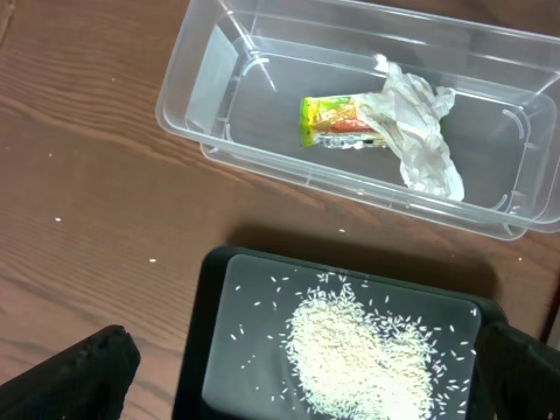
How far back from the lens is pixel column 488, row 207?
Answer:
340 mm.
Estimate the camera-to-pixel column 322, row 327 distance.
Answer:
365 mm.
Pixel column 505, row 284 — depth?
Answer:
333 mm.
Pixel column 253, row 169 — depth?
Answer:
399 mm.
